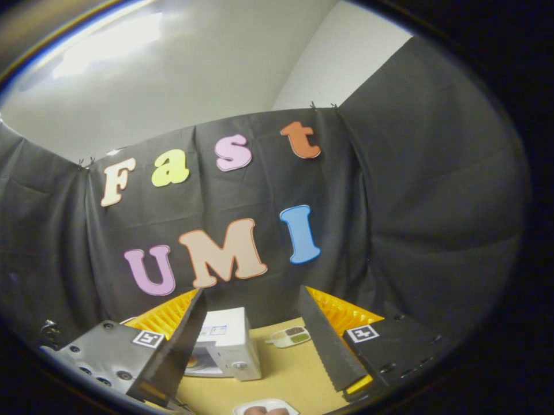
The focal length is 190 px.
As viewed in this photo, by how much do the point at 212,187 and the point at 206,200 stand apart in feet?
0.266

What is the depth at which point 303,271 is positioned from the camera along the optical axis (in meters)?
0.899

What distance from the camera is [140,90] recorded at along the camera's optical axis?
1.218 m

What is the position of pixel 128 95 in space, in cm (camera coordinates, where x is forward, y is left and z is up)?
(116.9, 153.6, 144.8)

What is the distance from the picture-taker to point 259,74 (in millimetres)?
1720

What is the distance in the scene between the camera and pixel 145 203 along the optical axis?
0.774m

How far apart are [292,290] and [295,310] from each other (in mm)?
137

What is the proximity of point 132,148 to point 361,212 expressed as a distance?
141.9cm

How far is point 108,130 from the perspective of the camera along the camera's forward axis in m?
1.359

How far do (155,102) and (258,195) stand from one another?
1994 millimetres

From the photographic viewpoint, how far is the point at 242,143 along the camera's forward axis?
99.4 cm

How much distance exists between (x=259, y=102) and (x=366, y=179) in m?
2.116

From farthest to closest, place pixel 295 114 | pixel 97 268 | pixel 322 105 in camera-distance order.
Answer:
1. pixel 322 105
2. pixel 295 114
3. pixel 97 268

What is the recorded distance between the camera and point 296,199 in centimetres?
96.8

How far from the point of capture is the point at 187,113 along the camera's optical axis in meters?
2.015

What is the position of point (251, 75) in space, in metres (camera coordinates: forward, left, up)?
(1.714, 0.219, 1.839)

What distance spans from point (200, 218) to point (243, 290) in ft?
1.497

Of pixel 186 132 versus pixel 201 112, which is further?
pixel 201 112

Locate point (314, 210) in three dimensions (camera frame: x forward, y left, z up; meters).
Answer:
(0.975, -0.199, -0.019)

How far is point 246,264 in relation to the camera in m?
0.849

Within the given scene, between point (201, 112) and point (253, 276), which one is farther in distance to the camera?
point (201, 112)

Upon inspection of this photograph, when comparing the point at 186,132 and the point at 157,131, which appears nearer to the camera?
the point at 186,132

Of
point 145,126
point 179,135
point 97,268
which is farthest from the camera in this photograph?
point 145,126
